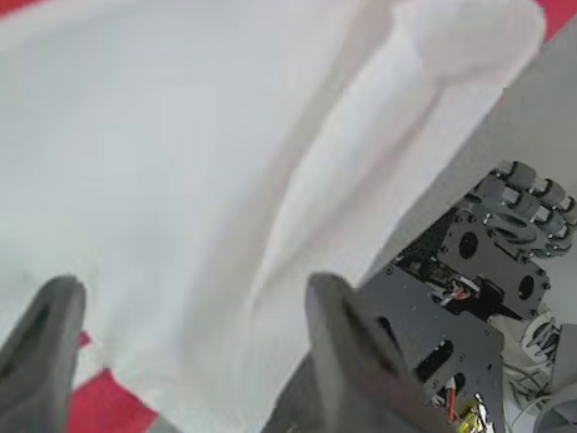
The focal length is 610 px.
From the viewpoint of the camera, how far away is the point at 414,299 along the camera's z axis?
47.3cm

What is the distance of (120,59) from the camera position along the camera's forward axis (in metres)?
0.126

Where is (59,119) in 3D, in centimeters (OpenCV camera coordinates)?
(-4.7, -2.0, 12.2)

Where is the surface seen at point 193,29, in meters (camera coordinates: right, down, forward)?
(-0.021, -0.041, 0.136)

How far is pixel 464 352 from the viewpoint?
52.4cm

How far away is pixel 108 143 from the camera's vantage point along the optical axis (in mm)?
131

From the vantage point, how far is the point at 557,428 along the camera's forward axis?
32.8cm

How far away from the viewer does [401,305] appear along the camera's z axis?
466mm

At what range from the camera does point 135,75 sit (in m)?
0.130

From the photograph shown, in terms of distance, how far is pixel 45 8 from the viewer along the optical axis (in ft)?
0.350

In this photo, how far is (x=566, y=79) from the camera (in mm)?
265
